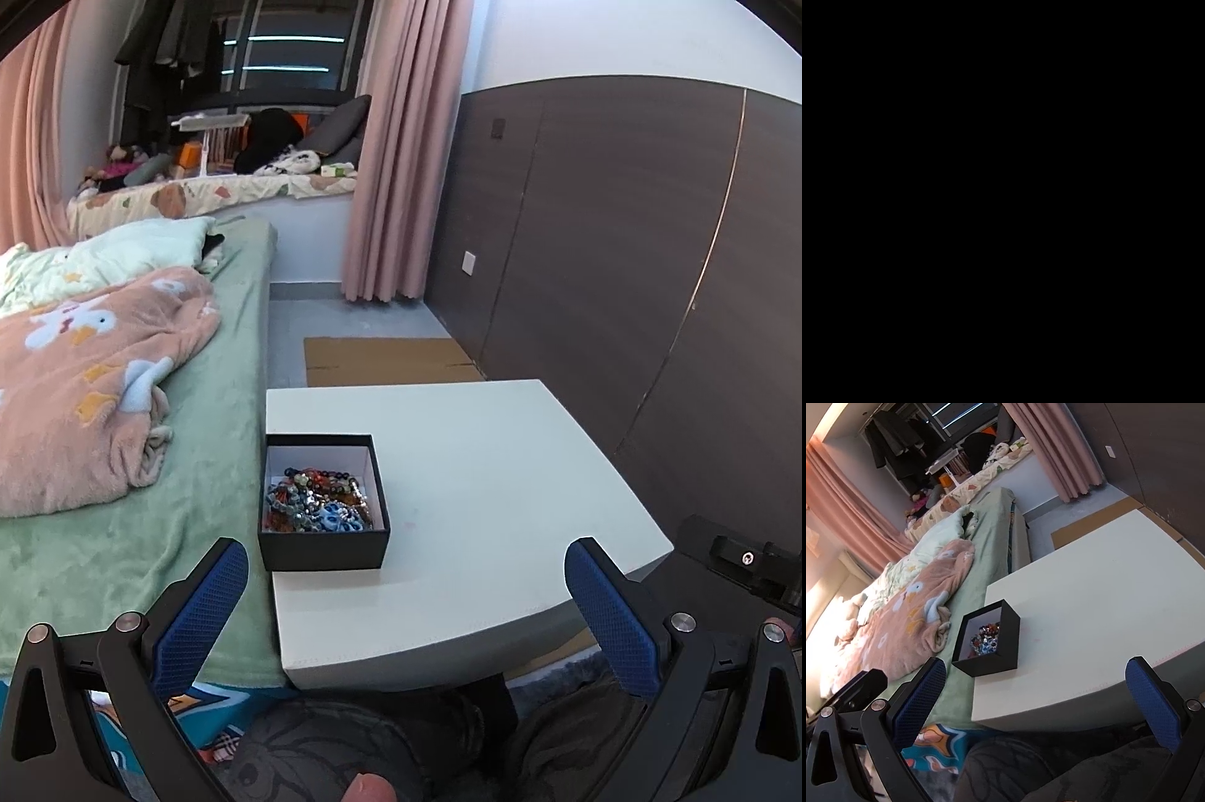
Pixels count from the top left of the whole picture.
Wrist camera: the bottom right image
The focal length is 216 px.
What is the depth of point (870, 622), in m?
1.022
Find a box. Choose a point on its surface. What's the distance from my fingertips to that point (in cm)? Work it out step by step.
Where the fingertips would meet: pixel (1035, 658), depth: about 12.9 cm
Box: pixel (996, 654), depth: about 31.9 cm
Ahead = object depth - fingertip depth = 31.9 - 12.9 = 19.0 cm
Right of the fingertips: about -5.8 cm
Down from the fingertips: about 4.9 cm
Total distance = sqrt(ahead^2 + right^2 + down^2) = sqrt(19.0^2 + (-5.8)^2 + 4.9^2) = 20.5 cm
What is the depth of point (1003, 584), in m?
0.549
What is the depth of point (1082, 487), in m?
1.580
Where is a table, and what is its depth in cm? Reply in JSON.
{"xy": [1119, 602], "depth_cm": 32.6}
